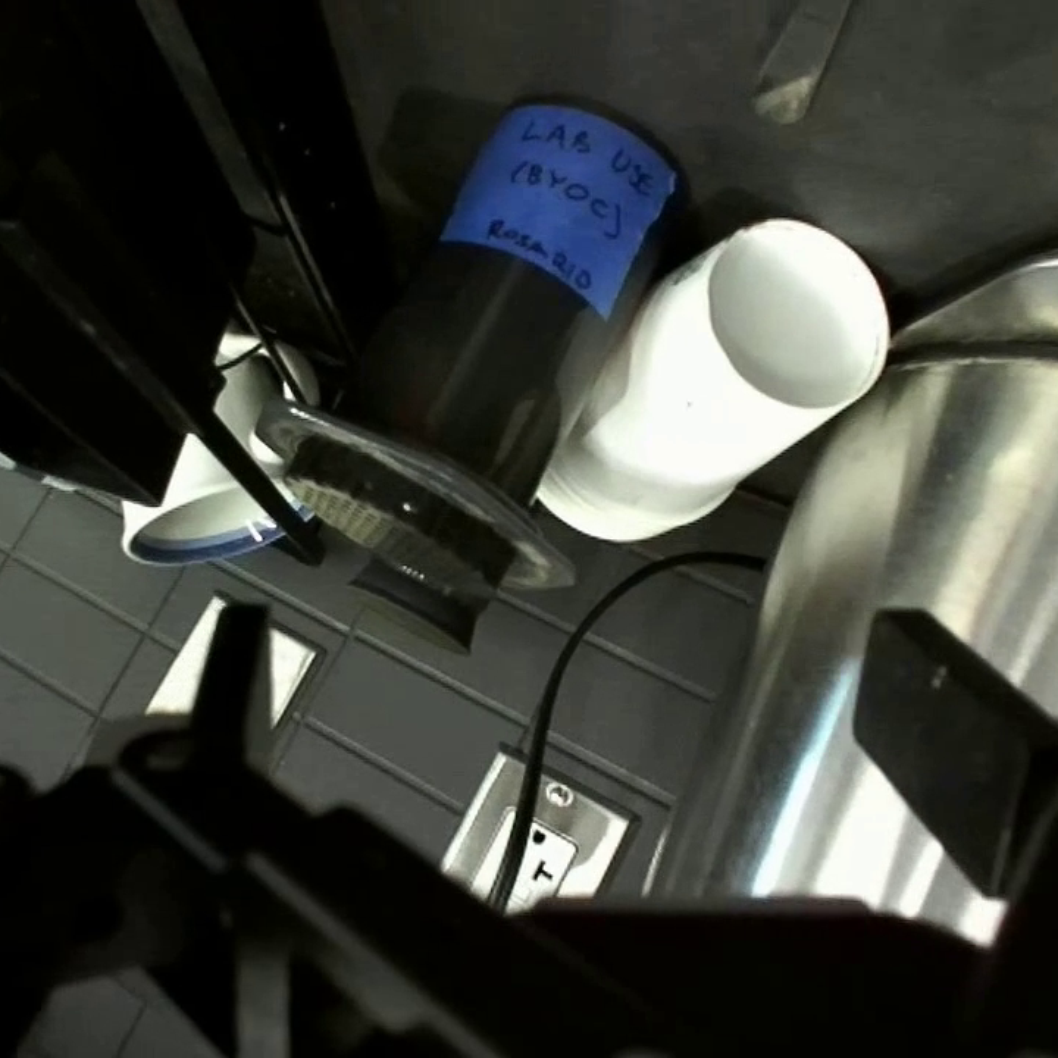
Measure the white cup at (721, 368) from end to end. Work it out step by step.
True size: about 12.4 cm
Opposite edges: (544, 505), (861, 262)
Apparent size = sqrt((861 - 544)^2 + (505 - 262)^2) = 399 px
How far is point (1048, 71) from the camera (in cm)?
21.8
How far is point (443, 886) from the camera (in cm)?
8.7
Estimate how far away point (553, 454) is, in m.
0.296
